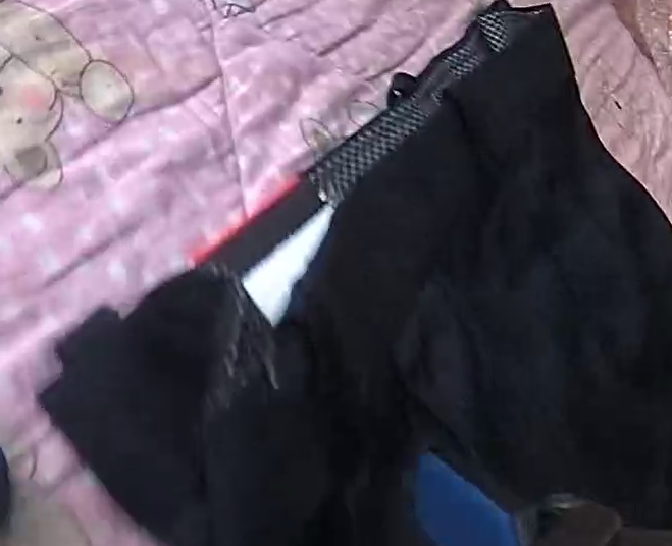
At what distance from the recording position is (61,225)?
180mm

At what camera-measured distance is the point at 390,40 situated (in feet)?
1.043

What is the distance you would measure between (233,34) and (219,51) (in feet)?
0.037

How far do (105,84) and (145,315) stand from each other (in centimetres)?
7.5

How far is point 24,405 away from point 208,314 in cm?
4.7

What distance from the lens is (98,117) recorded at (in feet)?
0.652

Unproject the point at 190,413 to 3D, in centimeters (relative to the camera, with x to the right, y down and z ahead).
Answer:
(-3.2, 3.2, 16.5)

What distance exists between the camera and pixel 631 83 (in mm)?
533

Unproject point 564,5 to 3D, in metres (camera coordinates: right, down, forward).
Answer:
(0.166, -0.185, 0.493)

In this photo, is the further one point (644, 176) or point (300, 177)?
point (644, 176)

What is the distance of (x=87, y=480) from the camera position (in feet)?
0.518

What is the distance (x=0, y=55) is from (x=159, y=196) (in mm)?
59

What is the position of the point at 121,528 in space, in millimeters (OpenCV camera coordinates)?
(-47, 58, 159)

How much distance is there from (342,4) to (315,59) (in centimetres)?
4.3

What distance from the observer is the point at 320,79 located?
27.4 cm

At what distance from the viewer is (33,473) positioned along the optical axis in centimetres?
15.3

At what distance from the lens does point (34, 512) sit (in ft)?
0.492

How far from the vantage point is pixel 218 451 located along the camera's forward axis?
0.161 m

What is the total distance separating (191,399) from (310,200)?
0.288ft
